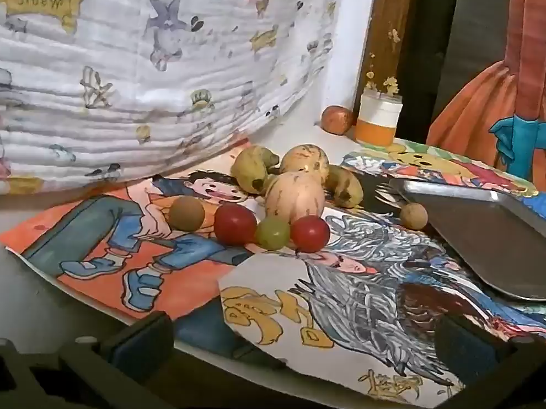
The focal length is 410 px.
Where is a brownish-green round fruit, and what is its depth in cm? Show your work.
Location: (188, 213)
Edge pixels: (186, 195), (186, 231)
Span in pixels = 231 - 195 = 36 px
True span ≈ 2.7 cm
Distance = focal length × true span / span in pixels = 410 × 2.7 / 36 = 30.8 cm
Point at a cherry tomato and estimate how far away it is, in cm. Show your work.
Location: (310, 233)
Edge pixels: (293, 242), (327, 225)
Span in pixels = √((327 - 293)² + (242 - 225)²) = 38 px
True span ≈ 2.9 cm
Distance = focal length × true span / span in pixels = 410 × 2.9 / 38 = 31.3 cm
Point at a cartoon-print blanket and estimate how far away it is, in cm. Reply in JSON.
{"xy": [78, 9], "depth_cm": 20.8}
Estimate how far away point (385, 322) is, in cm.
23.0
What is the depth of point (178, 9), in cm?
29.4
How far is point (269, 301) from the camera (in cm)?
22.3
